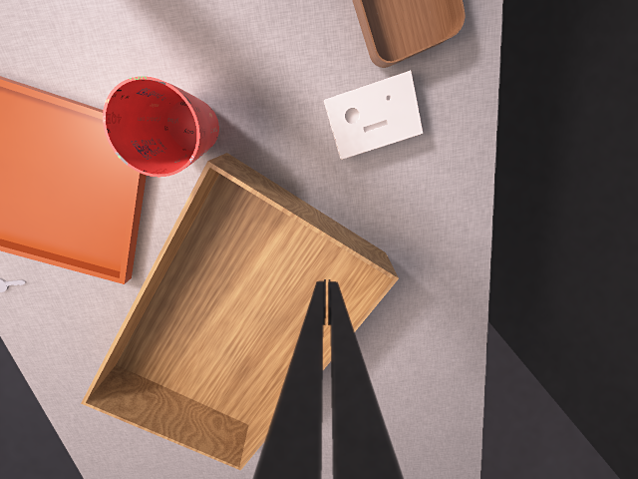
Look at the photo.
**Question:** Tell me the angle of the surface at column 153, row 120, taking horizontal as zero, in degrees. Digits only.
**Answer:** 83

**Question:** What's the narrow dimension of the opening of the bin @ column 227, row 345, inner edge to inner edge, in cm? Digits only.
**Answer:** 24.7

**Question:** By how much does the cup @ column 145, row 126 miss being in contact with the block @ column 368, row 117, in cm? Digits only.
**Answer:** 12.9

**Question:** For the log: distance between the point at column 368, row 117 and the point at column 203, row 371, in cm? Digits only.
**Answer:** 46.5

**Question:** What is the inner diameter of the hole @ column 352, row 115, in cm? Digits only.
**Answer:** 1.7

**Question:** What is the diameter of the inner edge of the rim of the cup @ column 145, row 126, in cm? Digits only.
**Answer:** 8.4

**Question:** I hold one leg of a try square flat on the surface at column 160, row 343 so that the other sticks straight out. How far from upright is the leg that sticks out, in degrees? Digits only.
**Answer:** 0

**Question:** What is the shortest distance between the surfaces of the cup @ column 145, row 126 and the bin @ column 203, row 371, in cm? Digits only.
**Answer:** 0.9

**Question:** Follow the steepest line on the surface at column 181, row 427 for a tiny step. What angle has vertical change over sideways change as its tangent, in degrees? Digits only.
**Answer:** 90

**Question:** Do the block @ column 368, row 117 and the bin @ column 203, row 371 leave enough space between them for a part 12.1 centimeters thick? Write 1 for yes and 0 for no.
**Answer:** 0

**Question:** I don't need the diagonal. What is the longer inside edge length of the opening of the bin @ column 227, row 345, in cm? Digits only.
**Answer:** 39.3

